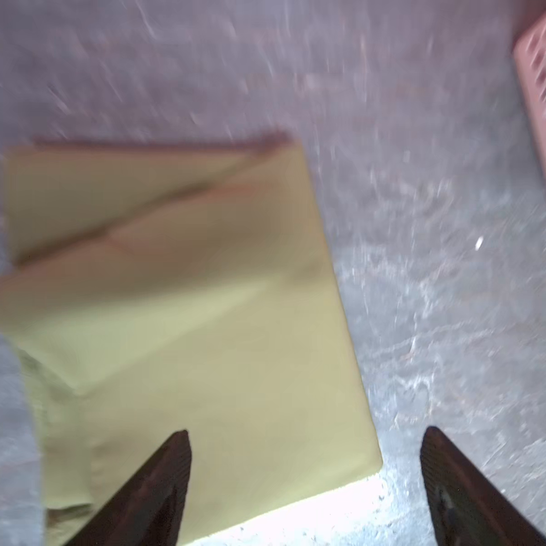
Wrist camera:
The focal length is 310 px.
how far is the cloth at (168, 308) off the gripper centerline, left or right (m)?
Left 0.084 metres.

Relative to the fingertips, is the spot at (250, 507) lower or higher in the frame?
Lower.

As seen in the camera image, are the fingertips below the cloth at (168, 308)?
Yes.

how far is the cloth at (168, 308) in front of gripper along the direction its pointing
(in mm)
94 millimetres.

